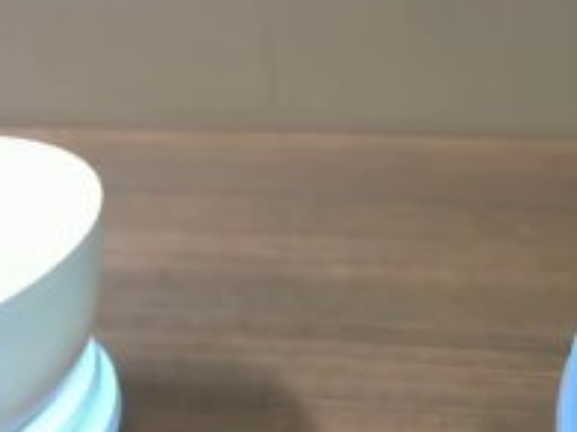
| camera-to-spot at pixel (377,31) distance | 62 centimeters |
| the spot at pixel (427,395) depth | 40 centimeters |
| viewer distance to the spot at pixel (81,36) | 69 centimeters |
| the spot at pixel (516,326) distance from viewpoint | 44 centimeters |
| distance between the spot at pixel (427,395) and the spot at pixel (448,362) | 2 centimeters |
| depth at the spot at pixel (87,244) | 35 centimeters |
